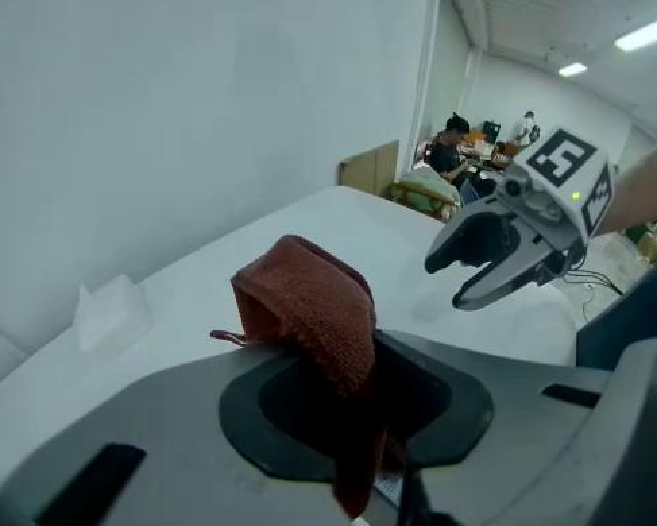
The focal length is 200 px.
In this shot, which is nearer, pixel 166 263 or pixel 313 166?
pixel 166 263

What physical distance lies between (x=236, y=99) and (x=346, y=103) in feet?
1.382

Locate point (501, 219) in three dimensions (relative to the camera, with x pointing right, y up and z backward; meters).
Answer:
(0.178, 0.040, -0.165)

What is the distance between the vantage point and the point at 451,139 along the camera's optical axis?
5.053ft

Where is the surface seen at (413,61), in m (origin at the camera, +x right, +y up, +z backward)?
(0.468, 1.129, -0.753)

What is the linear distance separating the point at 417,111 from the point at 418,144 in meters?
1.136

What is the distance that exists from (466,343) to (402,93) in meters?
1.219

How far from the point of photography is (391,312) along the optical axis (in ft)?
0.895

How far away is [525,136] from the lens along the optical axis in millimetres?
2452

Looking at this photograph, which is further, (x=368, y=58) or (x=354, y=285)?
(x=368, y=58)

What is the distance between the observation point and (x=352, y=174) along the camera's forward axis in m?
0.826

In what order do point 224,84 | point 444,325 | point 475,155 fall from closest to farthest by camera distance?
point 444,325 → point 224,84 → point 475,155

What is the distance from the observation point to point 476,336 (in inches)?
9.34

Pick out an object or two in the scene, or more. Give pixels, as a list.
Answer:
- small white crumpled tissue (111, 306)

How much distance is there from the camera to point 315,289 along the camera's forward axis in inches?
3.96

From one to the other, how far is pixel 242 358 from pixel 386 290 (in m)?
0.249

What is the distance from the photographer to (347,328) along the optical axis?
9.4 centimetres

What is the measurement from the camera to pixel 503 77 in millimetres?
2055
